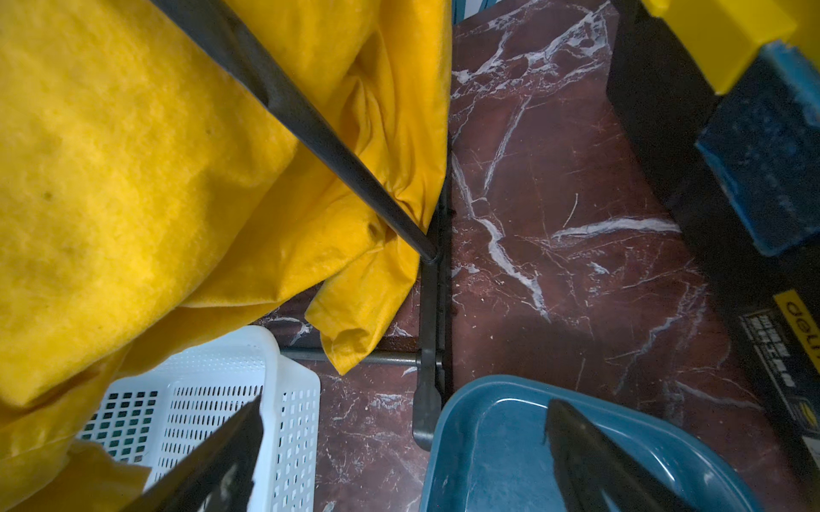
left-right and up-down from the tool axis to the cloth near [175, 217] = left 85 mm, up 51 mm
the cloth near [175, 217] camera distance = 106 mm
